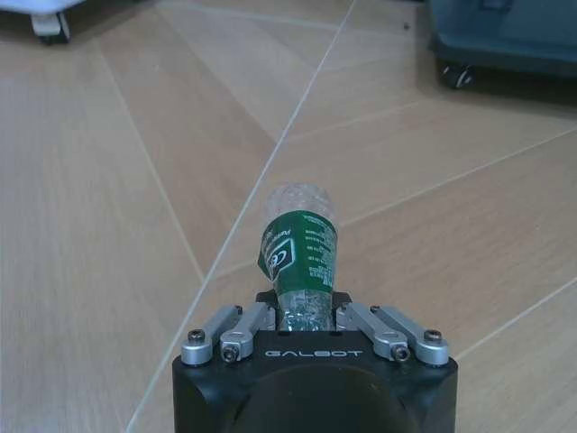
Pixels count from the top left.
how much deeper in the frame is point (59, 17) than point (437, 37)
8.8 centimeters
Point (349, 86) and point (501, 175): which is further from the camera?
point (349, 86)
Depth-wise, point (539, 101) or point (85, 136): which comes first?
point (85, 136)
